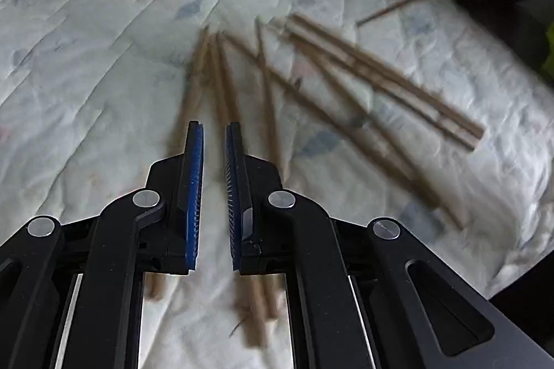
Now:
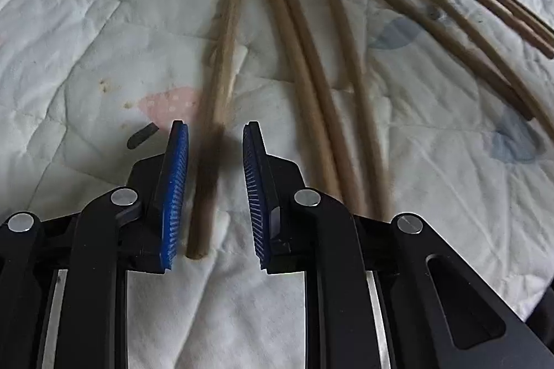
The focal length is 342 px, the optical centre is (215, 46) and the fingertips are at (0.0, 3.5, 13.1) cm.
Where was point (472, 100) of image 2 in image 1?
[378, 197]
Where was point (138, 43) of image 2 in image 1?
[117, 147]
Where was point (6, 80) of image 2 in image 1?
[14, 165]
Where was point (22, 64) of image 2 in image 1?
[27, 154]
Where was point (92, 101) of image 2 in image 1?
[84, 190]
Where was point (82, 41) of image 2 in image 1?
[74, 141]
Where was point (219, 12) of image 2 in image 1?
[179, 126]
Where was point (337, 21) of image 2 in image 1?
[270, 136]
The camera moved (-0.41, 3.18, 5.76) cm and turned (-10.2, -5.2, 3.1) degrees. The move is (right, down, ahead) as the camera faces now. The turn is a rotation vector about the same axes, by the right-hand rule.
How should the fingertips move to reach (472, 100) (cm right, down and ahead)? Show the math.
Match in image 1: (378, 197)
Lens distortion: too large to triangulate
Depth by eye ≈ 14.5 cm
Right of the camera ≈ 13.9 cm
Down from the camera ≈ 3.0 cm
From the fingertips = (right, down, depth) − fingertips = (13.9, 3.0, 14.5) − (0.0, 3.5, 13.1) = (13.9, -0.5, 1.4) cm
Between the fingers? no
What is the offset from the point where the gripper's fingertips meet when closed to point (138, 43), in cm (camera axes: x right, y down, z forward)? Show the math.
Match in image 1: (117, 147)
Lens distortion: too large to triangulate
Depth by eye ≈ 16.4 cm
Right of the camera = (x − centre x) × depth / focal length = (138 − 215) × 16.4 / 342 = -3.7 cm
Down from the camera = (y − centre y) × depth / focal length = (43 − 46) × 16.4 / 342 = -0.1 cm
From the fingertips = (right, down, depth) − fingertips = (-3.7, -0.1, 16.4) − (0.0, 3.5, 13.1) = (-3.7, -3.6, 3.3) cm
Between the fingers? no
